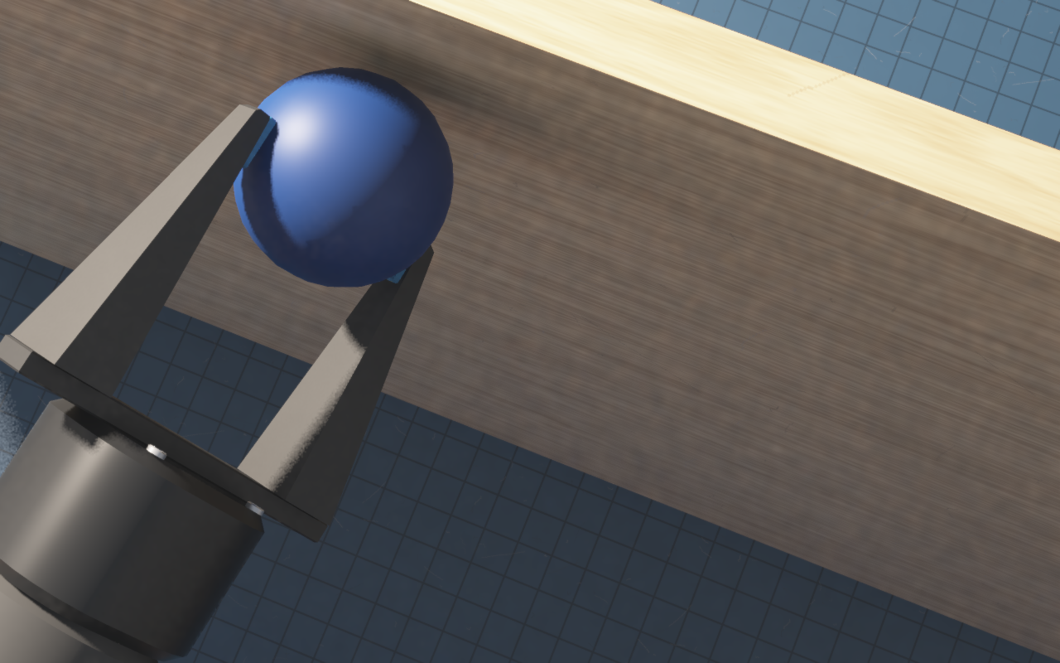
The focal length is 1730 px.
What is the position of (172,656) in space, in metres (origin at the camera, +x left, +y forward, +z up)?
(0.088, 0.427, -0.080)

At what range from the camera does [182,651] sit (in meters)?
0.429

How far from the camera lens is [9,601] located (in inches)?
16.01

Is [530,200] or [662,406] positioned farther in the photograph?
[662,406]

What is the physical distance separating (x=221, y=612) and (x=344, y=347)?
77.8cm

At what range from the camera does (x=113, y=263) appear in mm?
413

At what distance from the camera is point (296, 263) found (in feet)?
1.430

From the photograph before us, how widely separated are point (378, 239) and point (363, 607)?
0.804 m

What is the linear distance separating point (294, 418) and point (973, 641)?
0.828m

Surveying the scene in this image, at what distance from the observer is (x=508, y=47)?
40.6 cm

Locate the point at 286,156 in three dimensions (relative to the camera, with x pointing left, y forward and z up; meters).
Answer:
(0.060, 0.424, 0.043)

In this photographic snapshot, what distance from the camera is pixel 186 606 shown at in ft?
1.384

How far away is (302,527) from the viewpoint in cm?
46.4

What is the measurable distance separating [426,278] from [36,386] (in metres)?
0.593

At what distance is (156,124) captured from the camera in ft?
2.128

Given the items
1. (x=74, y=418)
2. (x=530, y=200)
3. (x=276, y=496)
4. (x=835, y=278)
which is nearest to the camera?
(x=74, y=418)

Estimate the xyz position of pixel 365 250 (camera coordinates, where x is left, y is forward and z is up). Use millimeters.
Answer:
(41, 431, 20)

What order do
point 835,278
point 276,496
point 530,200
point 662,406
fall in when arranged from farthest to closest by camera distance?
point 662,406
point 530,200
point 835,278
point 276,496

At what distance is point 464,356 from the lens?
907 millimetres

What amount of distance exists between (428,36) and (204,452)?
11.8 centimetres

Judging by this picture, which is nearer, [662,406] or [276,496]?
[276,496]

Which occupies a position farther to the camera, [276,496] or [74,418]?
[276,496]

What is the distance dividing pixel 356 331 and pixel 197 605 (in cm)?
8.6
